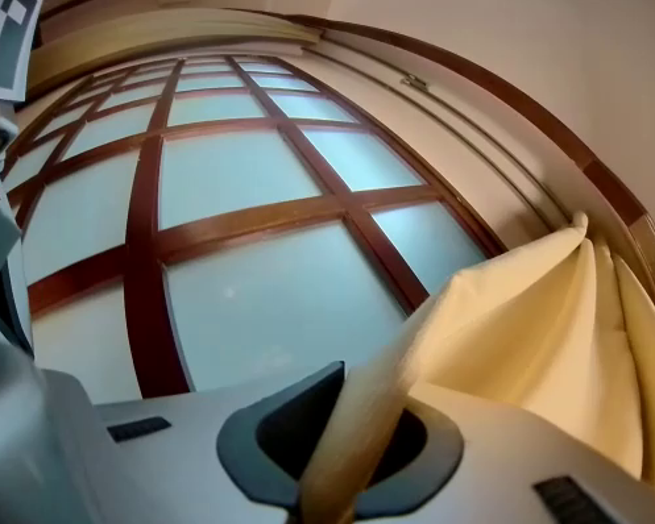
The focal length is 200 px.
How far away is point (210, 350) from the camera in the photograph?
15.6cm

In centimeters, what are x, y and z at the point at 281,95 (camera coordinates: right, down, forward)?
(-15.2, -50.4, 50.0)

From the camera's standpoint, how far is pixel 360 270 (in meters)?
0.23

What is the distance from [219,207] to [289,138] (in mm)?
226

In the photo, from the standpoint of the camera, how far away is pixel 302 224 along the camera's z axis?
0.25 meters

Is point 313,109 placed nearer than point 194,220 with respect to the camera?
No

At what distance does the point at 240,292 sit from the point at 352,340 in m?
0.12

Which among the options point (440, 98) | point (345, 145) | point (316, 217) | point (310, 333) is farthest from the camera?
point (440, 98)

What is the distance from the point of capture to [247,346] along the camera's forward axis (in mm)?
166

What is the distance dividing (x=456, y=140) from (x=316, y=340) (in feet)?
2.74

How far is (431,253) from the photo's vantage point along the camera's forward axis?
0.919 feet

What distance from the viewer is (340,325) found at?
7.66 inches

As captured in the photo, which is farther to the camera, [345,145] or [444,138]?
[444,138]

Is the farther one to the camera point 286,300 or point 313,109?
point 313,109

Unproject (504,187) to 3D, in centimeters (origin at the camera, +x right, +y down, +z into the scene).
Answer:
(59.0, -25.7, 49.8)

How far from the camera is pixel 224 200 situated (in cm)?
24.4

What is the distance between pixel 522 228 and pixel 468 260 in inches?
17.56

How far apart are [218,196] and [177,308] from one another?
152 millimetres

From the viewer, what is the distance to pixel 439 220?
0.33 m

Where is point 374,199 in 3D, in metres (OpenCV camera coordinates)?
(0.076, -0.103, 0.310)

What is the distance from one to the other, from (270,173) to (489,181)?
27.83 inches

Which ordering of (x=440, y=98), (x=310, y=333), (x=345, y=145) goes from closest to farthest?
(x=310, y=333) < (x=345, y=145) < (x=440, y=98)

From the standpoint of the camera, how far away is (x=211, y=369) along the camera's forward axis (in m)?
0.15
